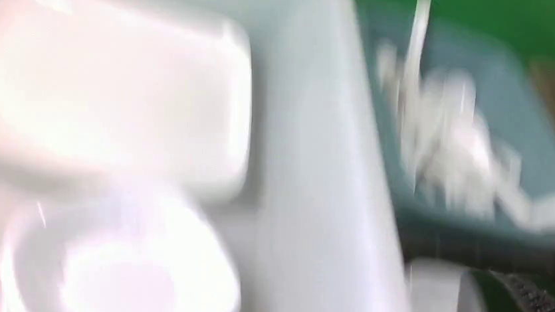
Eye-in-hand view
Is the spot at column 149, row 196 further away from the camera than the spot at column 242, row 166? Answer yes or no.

no

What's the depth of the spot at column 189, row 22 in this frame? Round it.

I'd say 57 cm.

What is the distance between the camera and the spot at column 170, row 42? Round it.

I'd say 55 cm.

